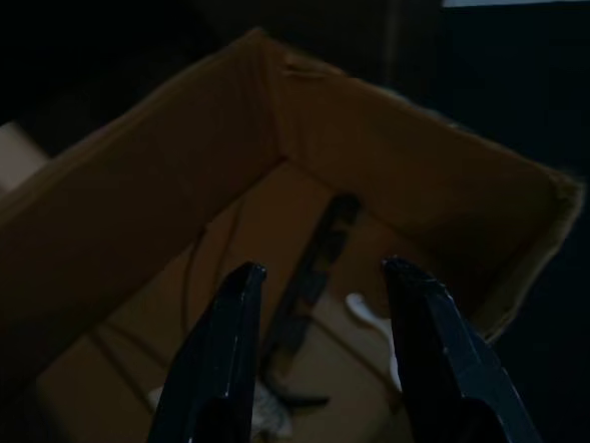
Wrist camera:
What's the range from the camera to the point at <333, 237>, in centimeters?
42.0 centimeters from the camera.
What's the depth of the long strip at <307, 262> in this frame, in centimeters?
Somewhere near 40.2 centimeters.
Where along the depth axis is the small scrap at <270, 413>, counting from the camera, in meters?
Depth: 0.332 meters.
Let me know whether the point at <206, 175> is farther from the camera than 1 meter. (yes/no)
no
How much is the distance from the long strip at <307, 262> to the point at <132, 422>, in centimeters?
approx 20.7 centimeters
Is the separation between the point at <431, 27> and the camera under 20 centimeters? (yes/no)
no
